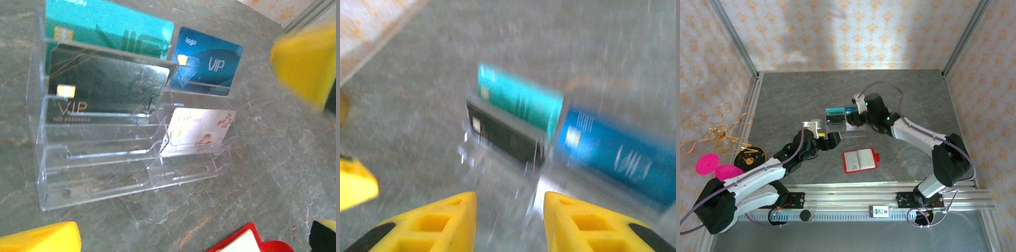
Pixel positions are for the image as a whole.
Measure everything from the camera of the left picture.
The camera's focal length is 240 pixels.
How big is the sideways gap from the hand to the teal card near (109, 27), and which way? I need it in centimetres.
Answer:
left 5.9 cm
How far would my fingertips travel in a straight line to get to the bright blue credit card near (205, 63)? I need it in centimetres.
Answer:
about 17.4 cm
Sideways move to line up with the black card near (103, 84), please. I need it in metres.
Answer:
left 0.064 m
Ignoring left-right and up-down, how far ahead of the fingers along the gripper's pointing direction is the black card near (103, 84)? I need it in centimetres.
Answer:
about 9.9 cm
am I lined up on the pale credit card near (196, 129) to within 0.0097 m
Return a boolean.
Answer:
false
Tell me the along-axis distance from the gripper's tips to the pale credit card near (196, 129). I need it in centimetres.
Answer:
about 16.4 cm
